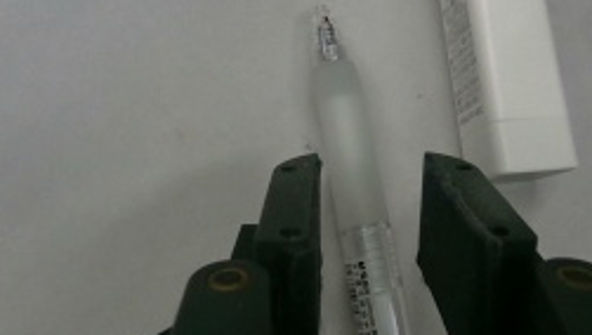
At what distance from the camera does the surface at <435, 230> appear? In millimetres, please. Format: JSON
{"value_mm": 89}
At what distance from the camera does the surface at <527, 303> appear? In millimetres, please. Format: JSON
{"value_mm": 69}
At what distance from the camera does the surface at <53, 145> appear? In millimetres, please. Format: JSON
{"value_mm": 121}
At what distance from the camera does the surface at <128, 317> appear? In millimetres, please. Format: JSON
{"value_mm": 114}
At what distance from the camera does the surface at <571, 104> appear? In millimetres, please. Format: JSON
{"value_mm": 133}
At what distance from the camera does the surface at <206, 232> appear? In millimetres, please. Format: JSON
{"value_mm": 119}
